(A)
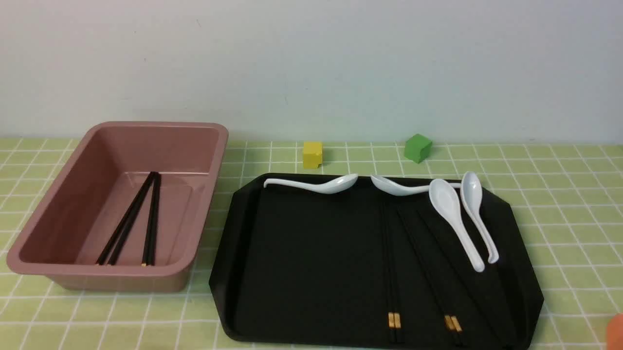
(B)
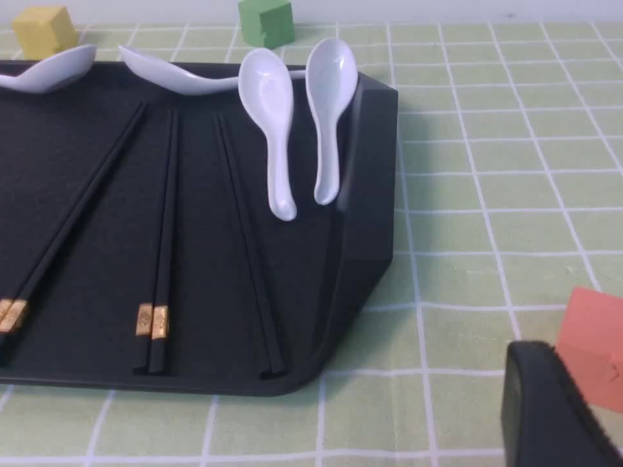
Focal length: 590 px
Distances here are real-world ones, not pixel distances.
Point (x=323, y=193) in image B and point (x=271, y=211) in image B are 37 millimetres apart.
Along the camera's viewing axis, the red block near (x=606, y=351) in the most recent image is 255 millimetres out.
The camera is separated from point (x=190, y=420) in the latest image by 284 millimetres.
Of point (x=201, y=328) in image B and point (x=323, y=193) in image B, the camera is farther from point (x=323, y=193) in image B.
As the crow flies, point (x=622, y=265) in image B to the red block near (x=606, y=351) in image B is 102 millimetres.
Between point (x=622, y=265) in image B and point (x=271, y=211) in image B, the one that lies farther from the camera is point (x=271, y=211) in image B.
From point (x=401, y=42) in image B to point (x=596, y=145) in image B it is 234 millimetres.
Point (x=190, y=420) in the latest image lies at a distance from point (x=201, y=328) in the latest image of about 52 millimetres.
